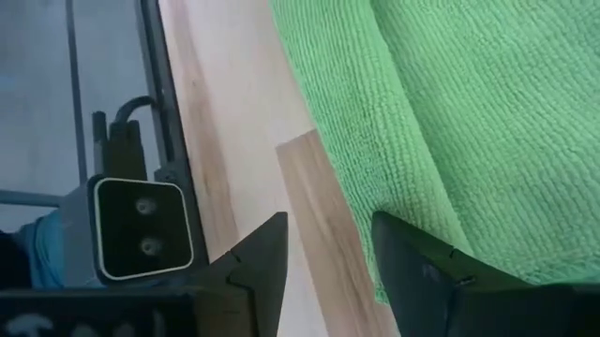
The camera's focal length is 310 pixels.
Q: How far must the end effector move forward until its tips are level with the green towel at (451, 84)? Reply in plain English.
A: Projected onto the approach axis, the distance from the fingertips to the green towel at (451, 84) comes to 2.0 centimeters.
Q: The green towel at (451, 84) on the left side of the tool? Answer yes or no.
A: no
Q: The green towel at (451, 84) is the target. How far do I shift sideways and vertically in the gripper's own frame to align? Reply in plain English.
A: The sideways and vertical offset from the gripper's axis to the green towel at (451, 84) is 4.5 centimeters right and 4.6 centimeters up.
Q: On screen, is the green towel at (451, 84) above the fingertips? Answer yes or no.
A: Yes.
